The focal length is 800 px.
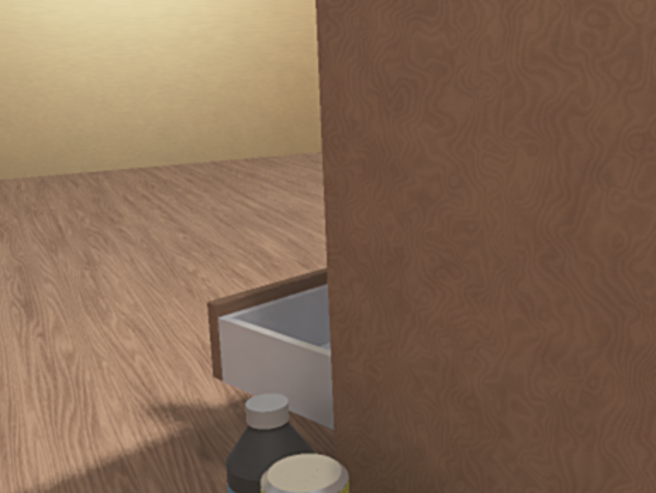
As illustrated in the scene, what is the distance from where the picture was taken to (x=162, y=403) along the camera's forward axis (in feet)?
3.005

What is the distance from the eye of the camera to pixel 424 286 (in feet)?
1.567

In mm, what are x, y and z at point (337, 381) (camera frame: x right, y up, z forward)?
(6, -93, 554)

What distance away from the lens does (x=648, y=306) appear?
374mm

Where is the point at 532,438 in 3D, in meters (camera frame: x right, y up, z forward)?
(0.114, -0.107, 0.440)

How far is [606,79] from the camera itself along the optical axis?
1.208 feet

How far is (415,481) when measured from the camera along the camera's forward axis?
516mm

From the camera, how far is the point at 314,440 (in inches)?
31.90

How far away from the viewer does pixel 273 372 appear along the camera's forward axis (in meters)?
0.648

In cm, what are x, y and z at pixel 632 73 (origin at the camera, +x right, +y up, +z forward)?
(13.9, 7.9, 35.8)

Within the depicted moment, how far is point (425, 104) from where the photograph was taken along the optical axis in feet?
1.477

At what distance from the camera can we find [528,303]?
1.393 feet
